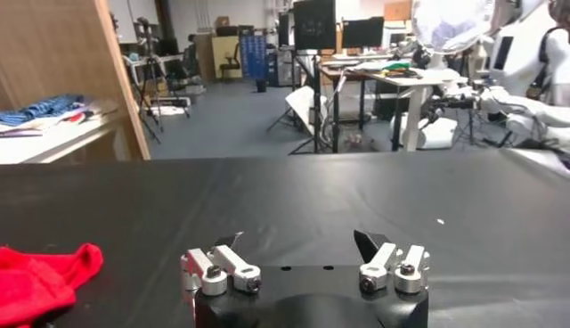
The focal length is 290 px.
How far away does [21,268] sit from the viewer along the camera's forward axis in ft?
1.064

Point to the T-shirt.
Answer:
(41, 277)

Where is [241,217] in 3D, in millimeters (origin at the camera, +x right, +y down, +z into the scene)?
(-66, 70, 430)

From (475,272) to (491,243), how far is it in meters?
0.063

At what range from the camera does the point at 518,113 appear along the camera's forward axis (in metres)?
1.314

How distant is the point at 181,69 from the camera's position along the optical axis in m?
5.710

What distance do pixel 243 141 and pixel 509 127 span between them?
231.4 centimetres

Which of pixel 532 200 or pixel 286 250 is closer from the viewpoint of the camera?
pixel 286 250

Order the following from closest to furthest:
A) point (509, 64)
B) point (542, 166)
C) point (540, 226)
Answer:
1. point (540, 226)
2. point (542, 166)
3. point (509, 64)

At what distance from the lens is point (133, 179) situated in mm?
561

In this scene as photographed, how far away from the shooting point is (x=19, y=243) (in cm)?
39.9

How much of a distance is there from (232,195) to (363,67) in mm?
1571

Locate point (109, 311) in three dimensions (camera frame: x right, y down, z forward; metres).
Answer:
(-0.178, 0.143, 0.292)

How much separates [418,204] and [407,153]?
0.199m

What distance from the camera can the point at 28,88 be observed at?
130.3 cm

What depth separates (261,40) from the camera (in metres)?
6.682

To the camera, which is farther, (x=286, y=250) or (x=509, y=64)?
(x=509, y=64)

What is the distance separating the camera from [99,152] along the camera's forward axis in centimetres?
121.8
